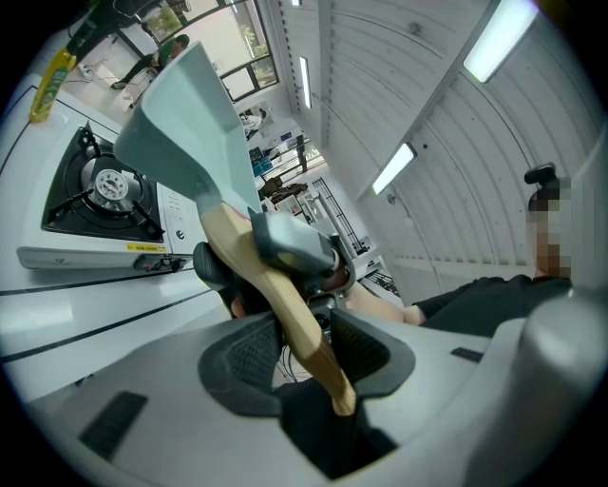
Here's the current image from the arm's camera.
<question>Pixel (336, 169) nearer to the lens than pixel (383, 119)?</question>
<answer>Nope.</answer>
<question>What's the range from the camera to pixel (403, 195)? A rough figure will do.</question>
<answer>217 cm.</answer>
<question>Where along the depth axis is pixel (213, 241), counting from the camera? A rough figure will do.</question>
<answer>10 cm.</answer>
